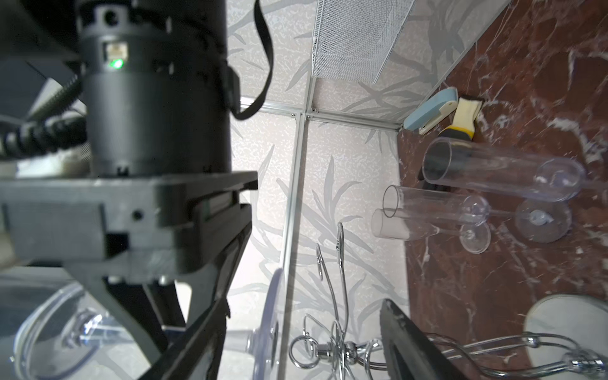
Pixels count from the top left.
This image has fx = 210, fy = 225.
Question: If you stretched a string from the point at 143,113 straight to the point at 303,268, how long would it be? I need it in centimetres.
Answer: 66.2

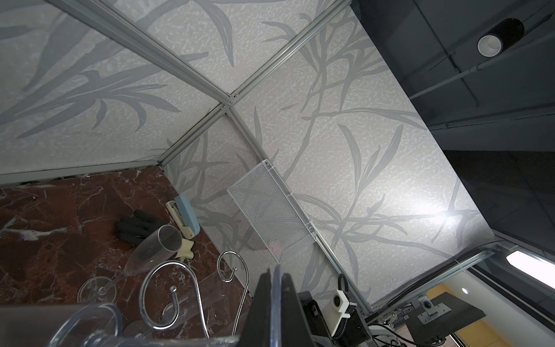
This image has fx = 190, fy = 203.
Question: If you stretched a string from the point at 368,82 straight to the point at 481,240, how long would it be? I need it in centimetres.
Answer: 73.9

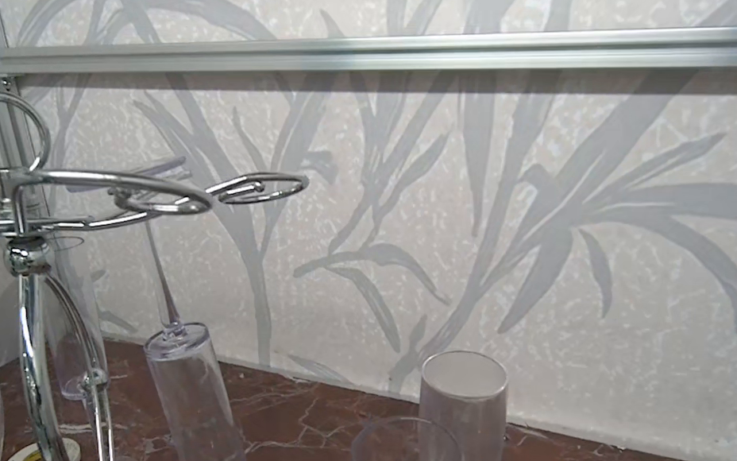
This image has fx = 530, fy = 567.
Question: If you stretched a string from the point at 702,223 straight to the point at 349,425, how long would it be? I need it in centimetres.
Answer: 42.6

